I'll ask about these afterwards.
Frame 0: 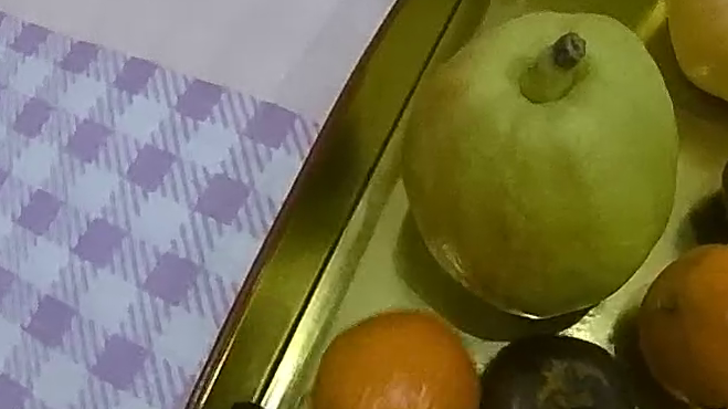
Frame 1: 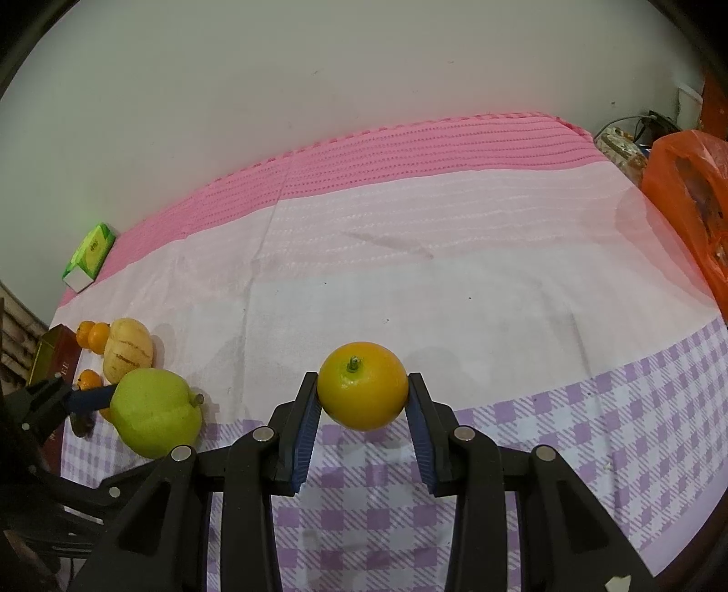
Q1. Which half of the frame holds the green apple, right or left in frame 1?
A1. left

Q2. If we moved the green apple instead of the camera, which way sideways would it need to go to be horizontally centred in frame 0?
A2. left

